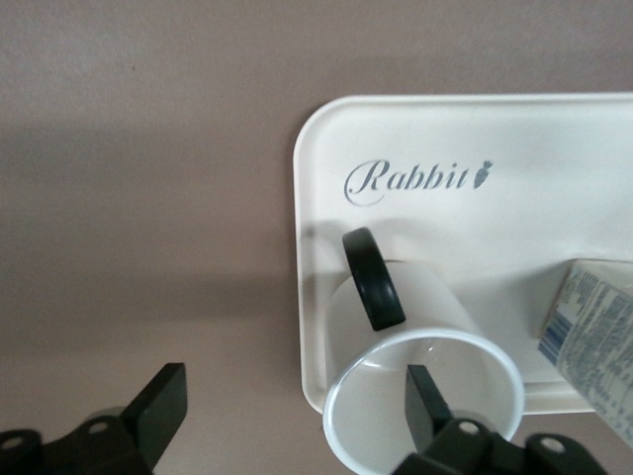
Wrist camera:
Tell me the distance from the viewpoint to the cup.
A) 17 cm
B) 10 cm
A
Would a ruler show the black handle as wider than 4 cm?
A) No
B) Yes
A
